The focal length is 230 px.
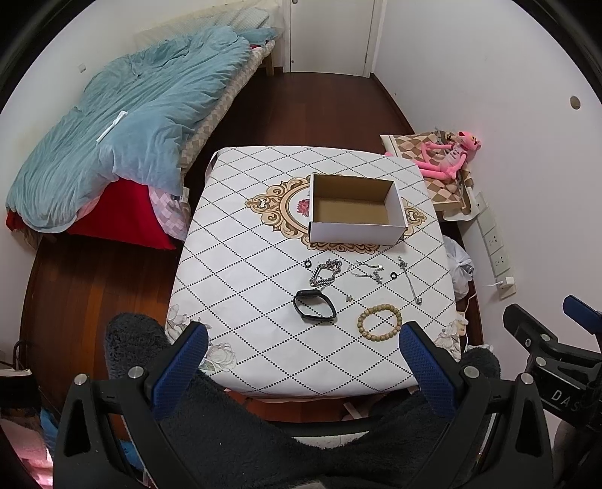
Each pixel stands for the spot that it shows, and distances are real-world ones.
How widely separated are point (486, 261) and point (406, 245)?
1.922ft

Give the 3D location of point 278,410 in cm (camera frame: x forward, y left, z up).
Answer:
(66.3, 8.2, -53.4)

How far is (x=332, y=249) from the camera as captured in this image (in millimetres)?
448

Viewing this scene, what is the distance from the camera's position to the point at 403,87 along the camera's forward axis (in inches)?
50.73

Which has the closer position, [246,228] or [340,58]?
[246,228]

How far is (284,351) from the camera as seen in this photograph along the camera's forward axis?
36.1 centimetres

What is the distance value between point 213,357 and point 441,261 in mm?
494

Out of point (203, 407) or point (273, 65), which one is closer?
point (203, 407)

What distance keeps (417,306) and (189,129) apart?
2.473 feet

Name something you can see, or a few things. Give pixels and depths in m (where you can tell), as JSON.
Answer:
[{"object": "blue quilt", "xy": [124, 128], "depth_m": 0.403}, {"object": "chunky silver chain", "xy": [325, 273]}, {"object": "table", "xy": [263, 301], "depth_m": 0.400}, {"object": "long silver bracelet", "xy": [410, 280]}, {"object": "wooden bead bracelet", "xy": [379, 318]}, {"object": "black wristband", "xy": [315, 305], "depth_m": 0.398}]

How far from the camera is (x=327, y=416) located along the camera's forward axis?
25.80 inches

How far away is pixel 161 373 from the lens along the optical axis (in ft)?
0.21

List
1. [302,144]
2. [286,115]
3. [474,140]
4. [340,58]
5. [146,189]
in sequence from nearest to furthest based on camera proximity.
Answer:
[146,189] → [474,140] → [302,144] → [286,115] → [340,58]

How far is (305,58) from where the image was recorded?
1766 mm

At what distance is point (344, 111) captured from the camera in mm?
1496

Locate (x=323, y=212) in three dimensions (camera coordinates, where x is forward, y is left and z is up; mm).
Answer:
(485, -43, 91)

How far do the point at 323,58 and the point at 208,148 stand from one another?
1673mm

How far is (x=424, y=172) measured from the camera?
0.86m
